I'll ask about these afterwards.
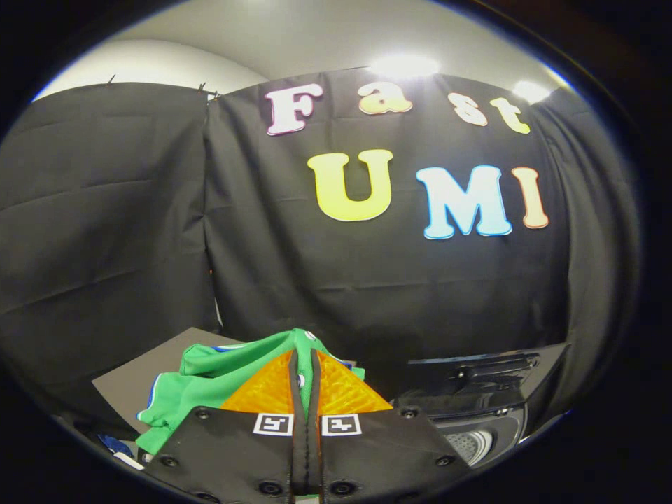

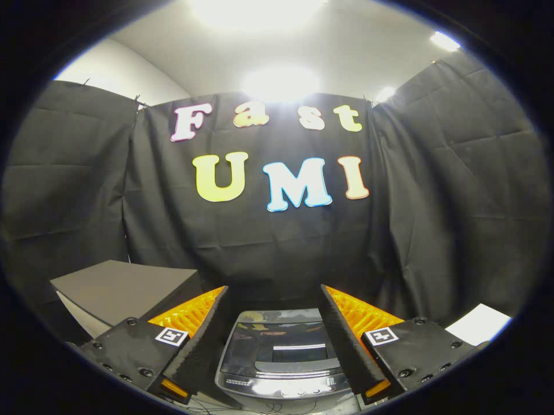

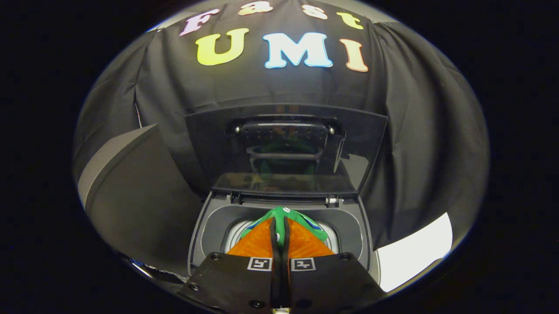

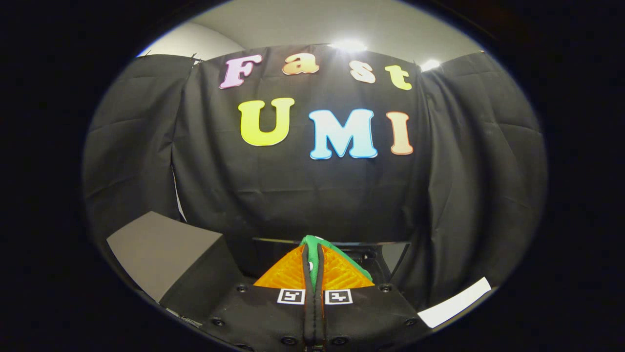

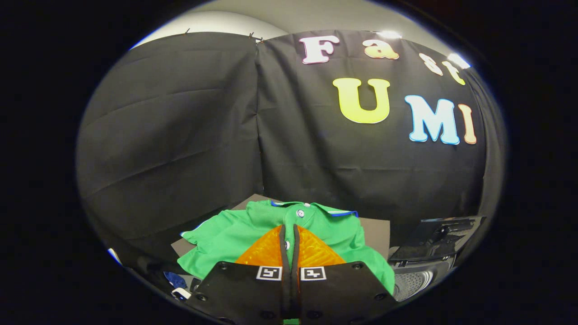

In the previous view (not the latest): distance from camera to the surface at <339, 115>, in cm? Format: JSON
{"answer_cm": 80.6}
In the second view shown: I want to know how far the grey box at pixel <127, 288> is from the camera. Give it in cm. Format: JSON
{"answer_cm": 26.5}
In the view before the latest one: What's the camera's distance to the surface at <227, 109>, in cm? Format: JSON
{"answer_cm": 75.6}
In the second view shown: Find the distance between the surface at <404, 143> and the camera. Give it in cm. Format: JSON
{"answer_cm": 94.2}
